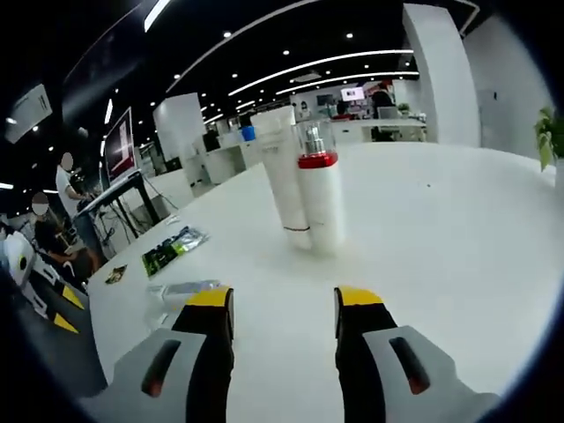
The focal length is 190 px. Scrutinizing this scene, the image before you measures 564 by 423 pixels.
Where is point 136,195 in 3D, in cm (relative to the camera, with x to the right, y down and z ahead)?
(-162.4, -14.2, 158.0)

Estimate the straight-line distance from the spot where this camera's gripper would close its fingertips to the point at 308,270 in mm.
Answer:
103

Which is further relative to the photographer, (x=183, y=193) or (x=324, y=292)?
(x=183, y=193)

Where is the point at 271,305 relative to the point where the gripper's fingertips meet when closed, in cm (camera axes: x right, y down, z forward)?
(-2.4, 5.3, 6.0)

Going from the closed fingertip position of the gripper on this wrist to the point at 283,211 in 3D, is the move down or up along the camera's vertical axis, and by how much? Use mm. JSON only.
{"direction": "up", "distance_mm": 50}

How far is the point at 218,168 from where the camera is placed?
11.795ft

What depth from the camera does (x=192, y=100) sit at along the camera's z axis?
390.7 cm

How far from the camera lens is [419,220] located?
245 mm

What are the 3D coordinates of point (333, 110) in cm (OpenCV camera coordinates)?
(148.5, -290.5, 487.7)

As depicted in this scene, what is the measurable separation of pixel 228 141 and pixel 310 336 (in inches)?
141.31

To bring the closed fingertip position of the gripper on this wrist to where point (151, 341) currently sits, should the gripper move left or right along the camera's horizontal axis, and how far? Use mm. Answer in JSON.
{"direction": "left", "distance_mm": 63}

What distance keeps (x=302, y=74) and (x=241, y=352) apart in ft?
20.499

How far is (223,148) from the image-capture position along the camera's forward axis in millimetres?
3237

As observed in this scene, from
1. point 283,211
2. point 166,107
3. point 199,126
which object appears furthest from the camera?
point 199,126

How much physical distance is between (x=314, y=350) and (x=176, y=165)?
494.6cm

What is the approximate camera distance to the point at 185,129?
3.894m

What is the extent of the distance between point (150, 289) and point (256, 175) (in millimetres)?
556

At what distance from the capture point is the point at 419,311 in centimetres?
12.5

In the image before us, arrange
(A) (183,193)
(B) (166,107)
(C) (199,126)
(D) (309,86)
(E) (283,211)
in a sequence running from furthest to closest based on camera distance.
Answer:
(D) (309,86)
(C) (199,126)
(B) (166,107)
(A) (183,193)
(E) (283,211)

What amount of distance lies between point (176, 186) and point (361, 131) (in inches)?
88.23

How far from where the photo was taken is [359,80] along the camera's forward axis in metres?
4.371

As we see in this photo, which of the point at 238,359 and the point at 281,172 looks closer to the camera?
the point at 238,359

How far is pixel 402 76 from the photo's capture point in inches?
147.40

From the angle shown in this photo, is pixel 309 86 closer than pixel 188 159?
No

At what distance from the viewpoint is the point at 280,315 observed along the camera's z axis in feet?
0.566

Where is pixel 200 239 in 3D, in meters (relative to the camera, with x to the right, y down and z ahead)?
(-0.173, 0.065, 0.357)

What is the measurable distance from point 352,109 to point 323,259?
16.459ft
